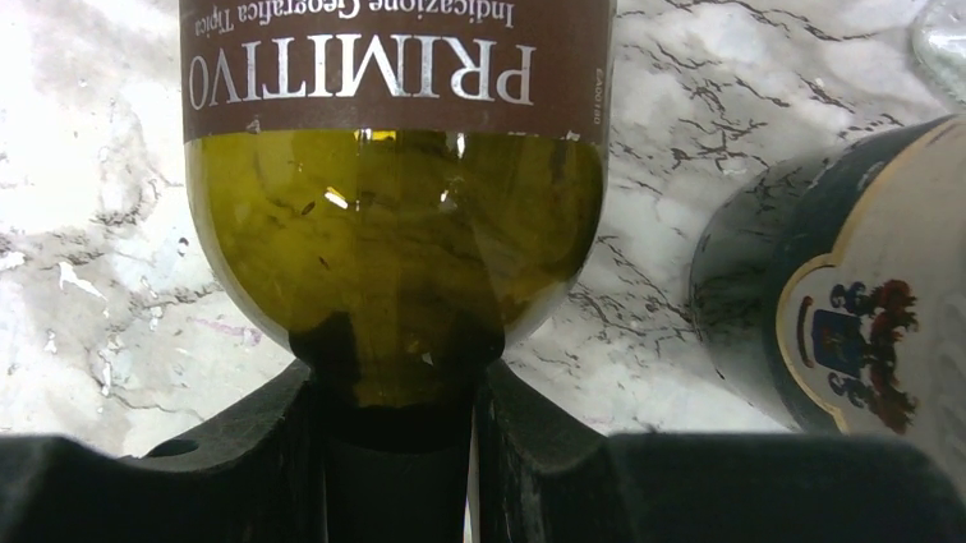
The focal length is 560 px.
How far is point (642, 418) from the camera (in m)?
0.17
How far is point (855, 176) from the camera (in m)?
0.10
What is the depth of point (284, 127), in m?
0.07
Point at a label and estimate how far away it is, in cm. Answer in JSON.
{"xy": [331, 45], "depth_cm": 6.5}
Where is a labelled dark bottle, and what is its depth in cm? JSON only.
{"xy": [828, 265], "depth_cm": 9.2}
